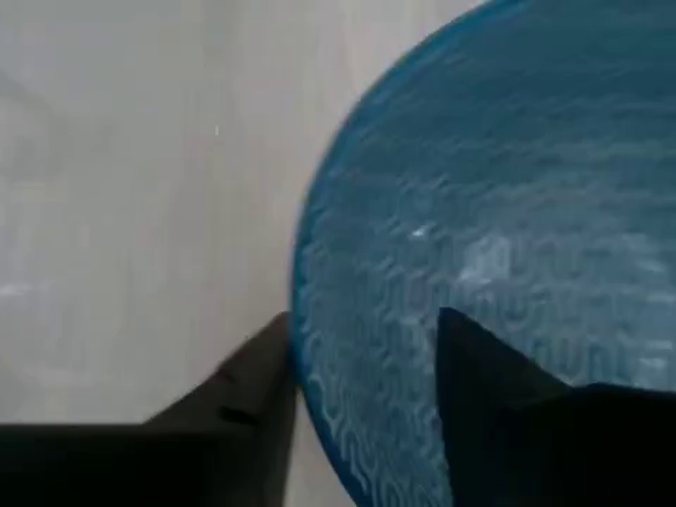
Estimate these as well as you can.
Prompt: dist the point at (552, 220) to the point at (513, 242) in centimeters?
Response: 1.3 centimetres.

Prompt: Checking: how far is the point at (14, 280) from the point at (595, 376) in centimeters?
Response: 17.5 centimetres.

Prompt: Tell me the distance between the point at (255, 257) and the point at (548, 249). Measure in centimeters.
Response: 8.5 centimetres.

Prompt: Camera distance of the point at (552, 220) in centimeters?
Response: 13.8 centimetres.

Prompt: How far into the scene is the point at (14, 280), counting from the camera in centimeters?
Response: 13.5 centimetres.

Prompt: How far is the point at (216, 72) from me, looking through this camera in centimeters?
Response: 14.6 centimetres.

